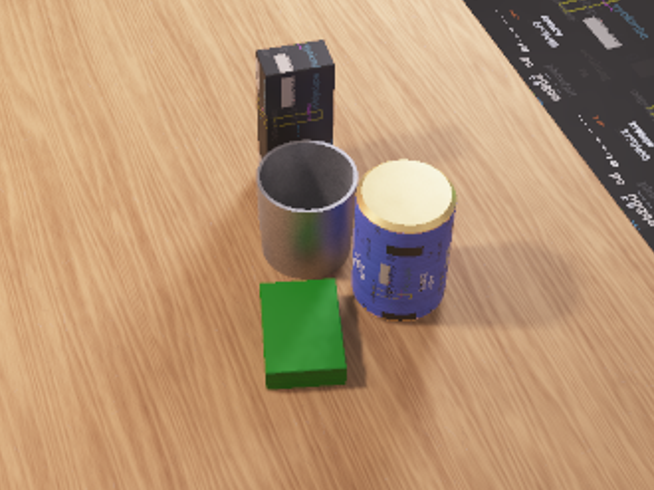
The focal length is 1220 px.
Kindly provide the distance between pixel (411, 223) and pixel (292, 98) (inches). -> 6.3
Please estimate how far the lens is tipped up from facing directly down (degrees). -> 41
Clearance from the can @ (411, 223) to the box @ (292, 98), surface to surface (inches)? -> 3.5
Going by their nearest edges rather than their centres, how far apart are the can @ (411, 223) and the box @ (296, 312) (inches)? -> 0.5
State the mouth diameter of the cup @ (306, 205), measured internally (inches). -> 2.9
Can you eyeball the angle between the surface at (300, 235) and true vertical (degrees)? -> 2
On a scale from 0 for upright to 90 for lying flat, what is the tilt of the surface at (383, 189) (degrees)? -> 90
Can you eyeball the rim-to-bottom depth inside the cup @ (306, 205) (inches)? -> 2.9
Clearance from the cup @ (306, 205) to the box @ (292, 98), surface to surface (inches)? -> 0.9
